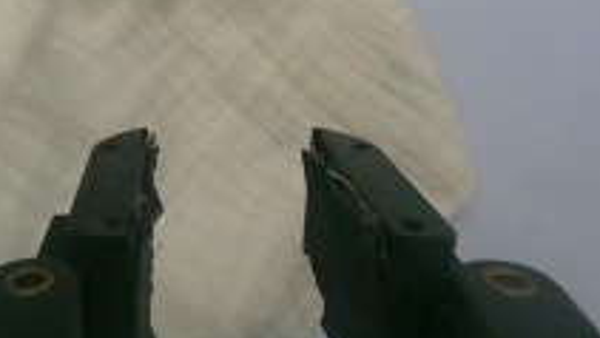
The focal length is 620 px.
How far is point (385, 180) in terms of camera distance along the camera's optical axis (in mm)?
93

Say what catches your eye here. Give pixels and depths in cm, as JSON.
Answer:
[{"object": "cloth", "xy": [61, 72], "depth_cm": 20.9}]

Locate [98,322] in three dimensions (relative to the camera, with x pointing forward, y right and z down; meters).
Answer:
(0.075, -0.025, 0.020)

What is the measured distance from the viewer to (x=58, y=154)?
196 mm

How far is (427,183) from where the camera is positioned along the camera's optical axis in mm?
222

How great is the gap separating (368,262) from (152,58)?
0.159 metres

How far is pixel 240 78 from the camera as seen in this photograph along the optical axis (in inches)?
8.80

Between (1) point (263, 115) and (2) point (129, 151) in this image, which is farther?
(1) point (263, 115)

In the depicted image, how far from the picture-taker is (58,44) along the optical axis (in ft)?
0.698

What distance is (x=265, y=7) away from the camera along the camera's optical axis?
0.784 feet

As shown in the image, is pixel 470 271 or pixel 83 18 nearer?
pixel 470 271

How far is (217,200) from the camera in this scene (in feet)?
0.666

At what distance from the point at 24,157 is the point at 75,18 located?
2.35 inches

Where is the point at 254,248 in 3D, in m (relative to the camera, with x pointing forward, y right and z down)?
(0.199, -0.015, 0.025)

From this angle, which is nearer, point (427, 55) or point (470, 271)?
point (470, 271)

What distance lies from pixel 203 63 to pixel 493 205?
111mm

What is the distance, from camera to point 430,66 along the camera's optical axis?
0.242 metres
